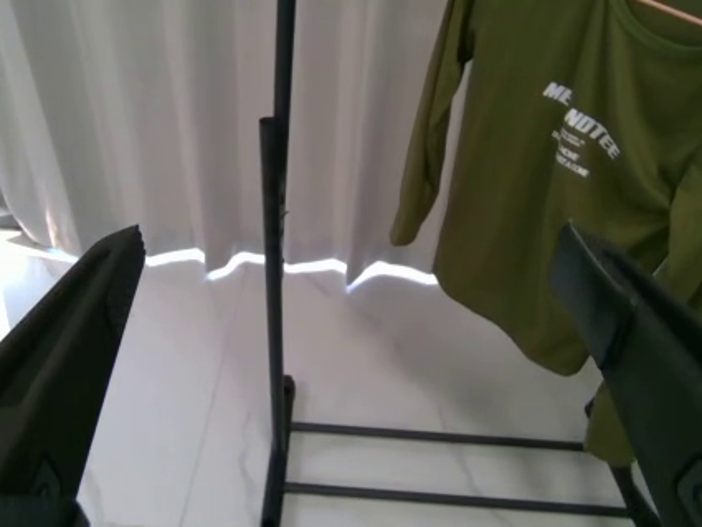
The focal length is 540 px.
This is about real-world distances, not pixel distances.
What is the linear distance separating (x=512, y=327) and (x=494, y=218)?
18.7 cm

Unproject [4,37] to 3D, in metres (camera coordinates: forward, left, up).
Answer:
(1.176, 0.814, 0.533)

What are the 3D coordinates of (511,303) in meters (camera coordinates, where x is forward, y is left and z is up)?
(0.852, -0.245, -0.061)

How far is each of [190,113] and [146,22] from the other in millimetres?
227

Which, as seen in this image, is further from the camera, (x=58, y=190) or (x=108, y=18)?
(x=58, y=190)

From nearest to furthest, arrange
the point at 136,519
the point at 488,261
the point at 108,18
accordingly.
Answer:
the point at 488,261, the point at 136,519, the point at 108,18

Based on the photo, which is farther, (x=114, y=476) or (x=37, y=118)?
(x=37, y=118)

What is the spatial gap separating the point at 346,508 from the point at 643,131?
843 mm

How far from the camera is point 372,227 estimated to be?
1532mm

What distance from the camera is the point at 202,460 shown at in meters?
1.114

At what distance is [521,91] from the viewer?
71.1 centimetres

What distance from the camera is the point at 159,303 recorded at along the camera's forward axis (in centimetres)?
145.2

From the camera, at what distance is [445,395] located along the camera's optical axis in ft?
4.261

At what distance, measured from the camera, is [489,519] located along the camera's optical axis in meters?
1.069

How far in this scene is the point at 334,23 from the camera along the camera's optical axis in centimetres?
121.8

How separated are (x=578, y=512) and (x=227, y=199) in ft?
3.651

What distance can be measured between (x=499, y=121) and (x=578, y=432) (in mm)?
827

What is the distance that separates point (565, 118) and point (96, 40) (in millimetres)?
1074

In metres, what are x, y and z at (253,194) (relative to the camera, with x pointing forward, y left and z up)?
(1.491, 0.276, 0.195)

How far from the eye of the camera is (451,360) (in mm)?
1383

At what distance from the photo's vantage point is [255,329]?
1.415 m

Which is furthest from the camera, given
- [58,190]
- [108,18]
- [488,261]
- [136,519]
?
[58,190]

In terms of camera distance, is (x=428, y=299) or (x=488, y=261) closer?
(x=488, y=261)
